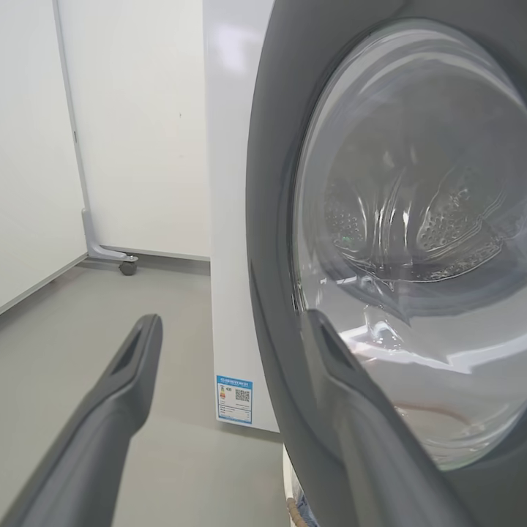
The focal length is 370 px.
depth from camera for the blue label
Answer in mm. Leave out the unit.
626
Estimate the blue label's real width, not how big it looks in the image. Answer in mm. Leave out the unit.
62
